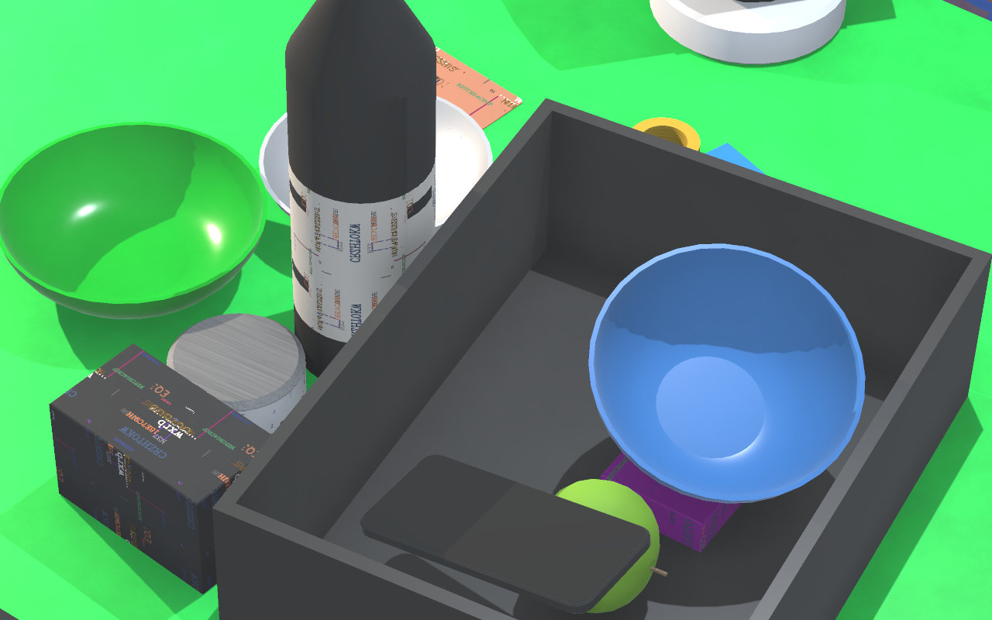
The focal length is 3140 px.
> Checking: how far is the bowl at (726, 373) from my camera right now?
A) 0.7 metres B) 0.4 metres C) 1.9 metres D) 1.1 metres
C
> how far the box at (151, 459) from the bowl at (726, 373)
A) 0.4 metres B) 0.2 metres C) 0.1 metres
A
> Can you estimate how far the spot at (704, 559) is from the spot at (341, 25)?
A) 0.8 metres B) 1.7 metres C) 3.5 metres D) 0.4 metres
D
